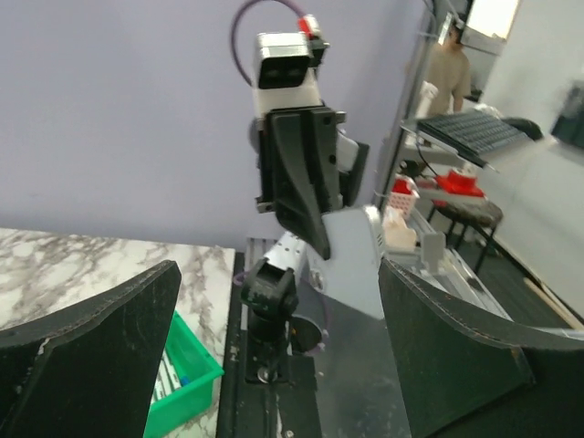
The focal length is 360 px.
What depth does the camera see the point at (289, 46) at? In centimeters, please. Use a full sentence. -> The estimated depth of the point at (289, 46) from the camera is 26.8 cm.
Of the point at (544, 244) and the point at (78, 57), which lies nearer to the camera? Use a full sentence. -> Checking the point at (544, 244) against the point at (78, 57), the one with less depth is the point at (78, 57).
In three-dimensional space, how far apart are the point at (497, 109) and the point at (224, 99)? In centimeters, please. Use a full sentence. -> The vector from the point at (497, 109) to the point at (224, 99) has a length of 293.8 cm.
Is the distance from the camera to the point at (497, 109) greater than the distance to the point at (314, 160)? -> Yes.
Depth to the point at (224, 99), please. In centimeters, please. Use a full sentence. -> Relative to the camera, the point at (224, 99) sits at a depth of 72.6 cm.
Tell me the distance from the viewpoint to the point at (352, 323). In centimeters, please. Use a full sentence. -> Measured from the camera, the point at (352, 323) is 70.4 cm away.
